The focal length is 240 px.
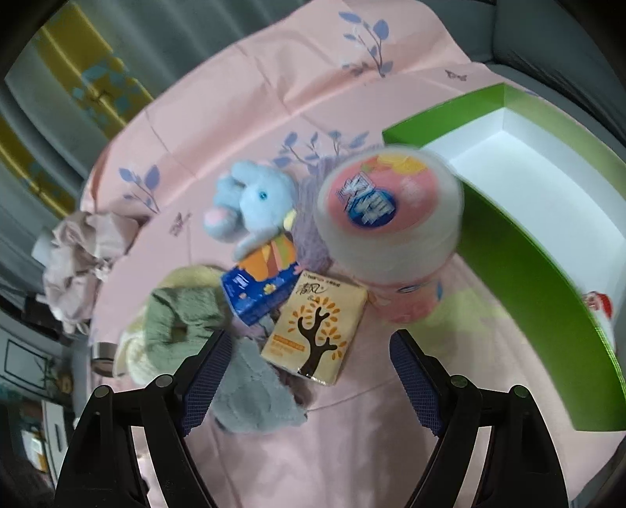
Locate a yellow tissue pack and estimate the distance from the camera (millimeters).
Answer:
(316, 331), 153 millimeters

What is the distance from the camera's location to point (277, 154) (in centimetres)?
33.7

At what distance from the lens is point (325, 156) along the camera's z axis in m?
0.28

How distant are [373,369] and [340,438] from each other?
0.06m

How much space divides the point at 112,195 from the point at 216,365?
566 millimetres

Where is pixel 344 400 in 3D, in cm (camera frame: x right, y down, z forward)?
(2.3, 9.3, 15.0)

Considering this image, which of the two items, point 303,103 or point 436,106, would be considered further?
point 303,103

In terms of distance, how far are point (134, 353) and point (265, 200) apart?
201 mm

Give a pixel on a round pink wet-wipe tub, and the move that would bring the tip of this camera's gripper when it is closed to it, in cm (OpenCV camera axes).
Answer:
(386, 219), offset (2.5, -5.3, -4.9)

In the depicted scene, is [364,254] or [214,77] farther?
[214,77]

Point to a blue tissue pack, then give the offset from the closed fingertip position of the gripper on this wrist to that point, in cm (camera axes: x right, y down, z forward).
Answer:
(263,281), offset (-3.9, -2.5, 5.8)

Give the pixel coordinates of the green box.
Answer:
[519, 250]

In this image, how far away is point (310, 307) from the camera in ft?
0.53

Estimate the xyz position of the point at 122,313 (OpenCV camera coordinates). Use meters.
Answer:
(-0.327, 0.081, 0.319)

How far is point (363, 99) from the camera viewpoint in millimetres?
328

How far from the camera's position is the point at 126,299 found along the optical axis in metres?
0.33

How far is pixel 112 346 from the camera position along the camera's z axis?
244 millimetres

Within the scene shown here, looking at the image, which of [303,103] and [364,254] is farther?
[303,103]

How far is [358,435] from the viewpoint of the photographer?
0.436 ft

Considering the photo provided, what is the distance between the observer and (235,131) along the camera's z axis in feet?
1.35

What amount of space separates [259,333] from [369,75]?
1.670 ft

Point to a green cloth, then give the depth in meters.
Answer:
[176, 320], 0.189 meters

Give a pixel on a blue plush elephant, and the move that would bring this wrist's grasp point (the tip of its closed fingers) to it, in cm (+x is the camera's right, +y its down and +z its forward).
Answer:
(253, 204), offset (-5.3, -9.4, 8.1)
